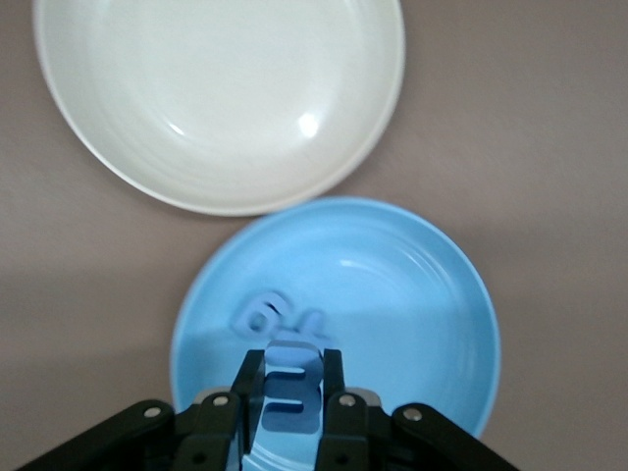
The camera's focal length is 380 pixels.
If I'm looking through this camera, how far away is the point at <330, 321>? Tell me briefly. Answer: It's 243 millimeters away.
From the camera, how far is the point at <563, 203>? Tell me briefly. Answer: The point at <563, 203> sits about 268 millimeters away.
How long would a straight line from the point at <523, 450> to the point at <472, 291> be? Tell me briefly. Answer: roughly 136 millimeters
Estimate how far from the lens the point at <472, 291> is. Tell me briefly. Answer: 235 millimeters.
I'd like the distance from the camera to the point at <318, 272>. Tell me briefly. Answer: 240 millimeters from the camera.
